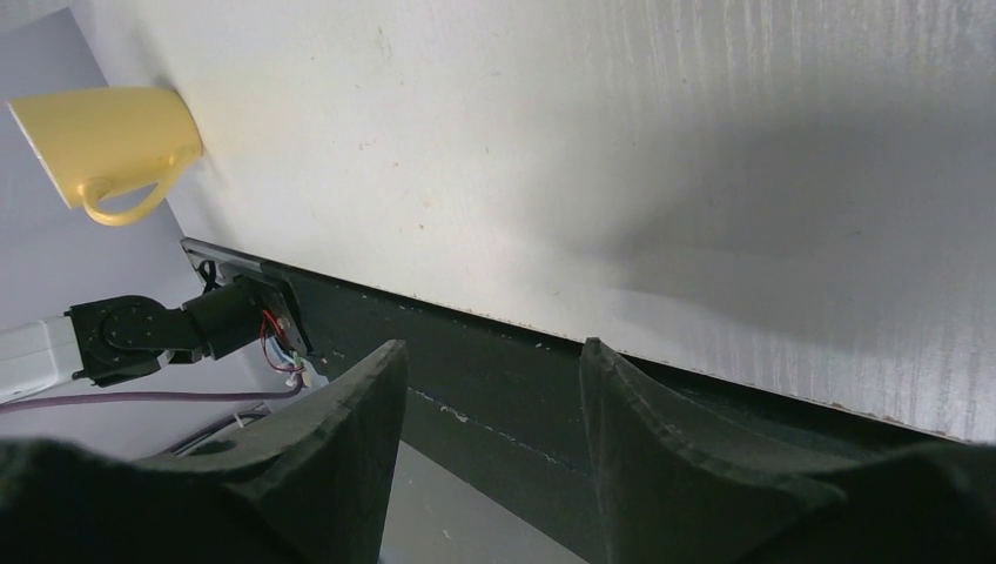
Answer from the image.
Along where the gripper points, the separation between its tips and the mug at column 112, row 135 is 24 cm.
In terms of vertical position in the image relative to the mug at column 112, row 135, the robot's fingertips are further down.
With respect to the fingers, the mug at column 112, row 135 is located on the left.
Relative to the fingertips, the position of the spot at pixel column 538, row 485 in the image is lower.
